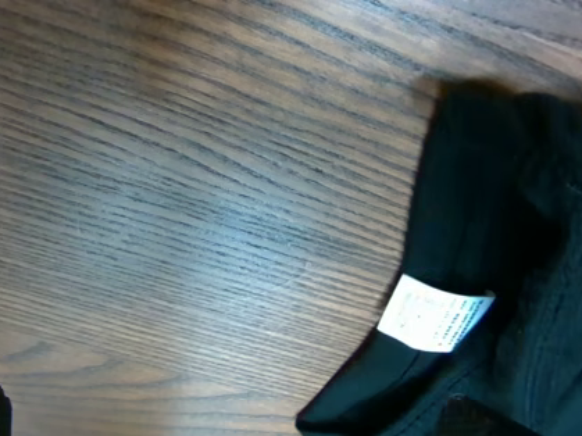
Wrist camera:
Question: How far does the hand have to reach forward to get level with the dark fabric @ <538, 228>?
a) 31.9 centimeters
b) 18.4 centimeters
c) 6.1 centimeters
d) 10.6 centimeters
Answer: c

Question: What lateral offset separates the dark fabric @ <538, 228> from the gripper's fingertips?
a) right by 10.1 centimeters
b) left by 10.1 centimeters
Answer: a

